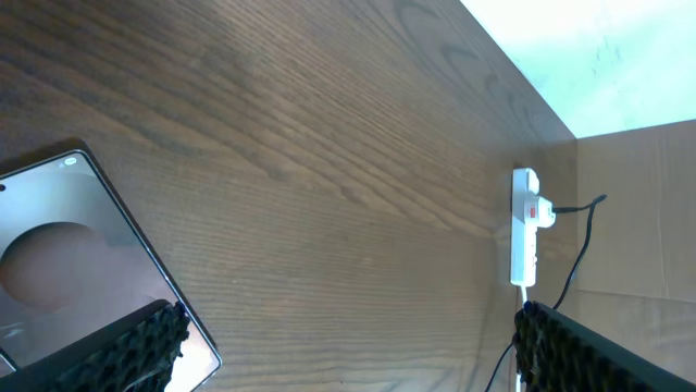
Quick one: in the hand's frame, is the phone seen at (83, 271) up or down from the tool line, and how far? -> 4.7 cm down.
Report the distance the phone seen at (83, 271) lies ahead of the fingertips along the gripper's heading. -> Around 8.0 cm.
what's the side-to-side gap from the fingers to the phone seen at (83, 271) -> 14.4 cm to the left.
